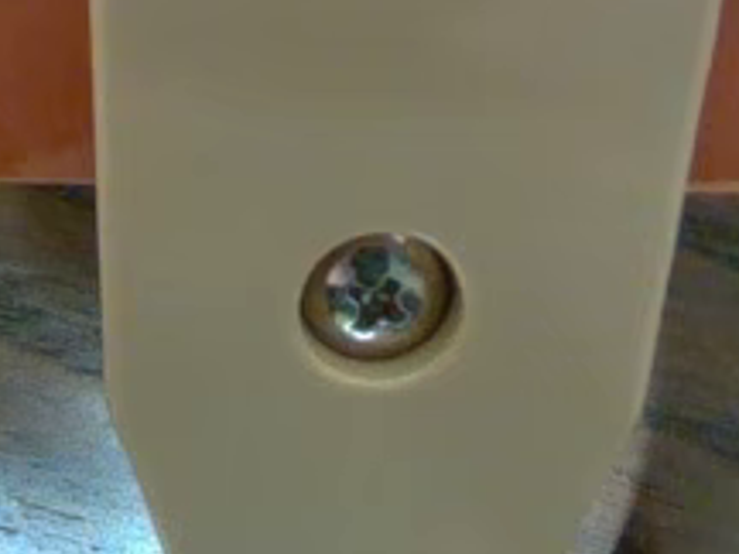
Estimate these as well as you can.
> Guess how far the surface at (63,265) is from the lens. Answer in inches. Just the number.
3.2
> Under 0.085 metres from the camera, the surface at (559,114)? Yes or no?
Yes.
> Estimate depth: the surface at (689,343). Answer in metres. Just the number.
0.091
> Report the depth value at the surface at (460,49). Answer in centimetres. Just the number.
6.2
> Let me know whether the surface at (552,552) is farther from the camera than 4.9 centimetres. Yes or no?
Yes.
